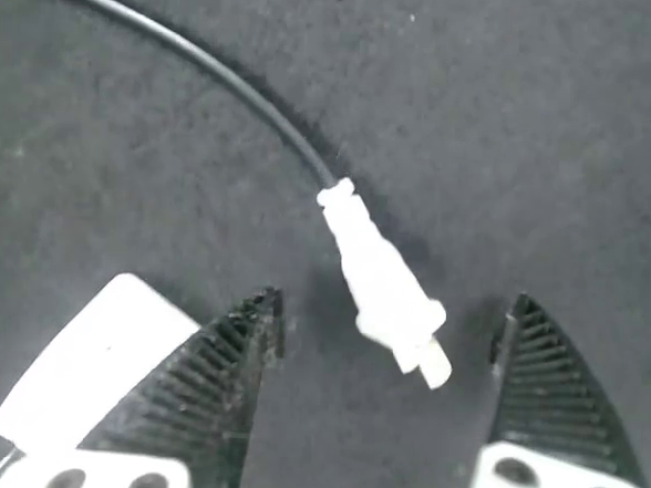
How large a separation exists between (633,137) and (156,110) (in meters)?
0.108

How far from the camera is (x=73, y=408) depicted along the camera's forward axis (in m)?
0.134

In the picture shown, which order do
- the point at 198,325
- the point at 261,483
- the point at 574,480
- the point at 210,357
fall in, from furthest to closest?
the point at 261,483, the point at 198,325, the point at 210,357, the point at 574,480

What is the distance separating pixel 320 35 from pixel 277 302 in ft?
0.208

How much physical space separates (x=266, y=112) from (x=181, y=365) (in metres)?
0.056

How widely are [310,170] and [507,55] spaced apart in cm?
4.9

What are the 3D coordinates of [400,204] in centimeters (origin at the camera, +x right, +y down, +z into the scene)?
(1.8, -1.0, 12.2)

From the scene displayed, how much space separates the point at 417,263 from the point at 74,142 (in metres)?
0.087

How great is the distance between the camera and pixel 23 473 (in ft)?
0.239

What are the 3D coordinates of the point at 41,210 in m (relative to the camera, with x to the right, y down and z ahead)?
(-0.068, -0.008, 0.120)

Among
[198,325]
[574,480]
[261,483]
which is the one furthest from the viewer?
[261,483]

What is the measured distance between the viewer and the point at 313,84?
4.29 inches

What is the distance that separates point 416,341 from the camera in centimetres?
11.6

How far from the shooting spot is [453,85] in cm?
11.0

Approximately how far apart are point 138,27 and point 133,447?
0.081 metres

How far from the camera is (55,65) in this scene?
4.18 inches

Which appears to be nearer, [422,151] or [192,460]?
[192,460]

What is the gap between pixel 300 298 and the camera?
5.23 inches

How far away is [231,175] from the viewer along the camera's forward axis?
0.118 m

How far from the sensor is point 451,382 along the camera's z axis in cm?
14.7

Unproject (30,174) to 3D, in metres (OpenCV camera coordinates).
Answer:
(-0.069, -0.016, 0.116)

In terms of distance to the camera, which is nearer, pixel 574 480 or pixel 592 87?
pixel 574 480
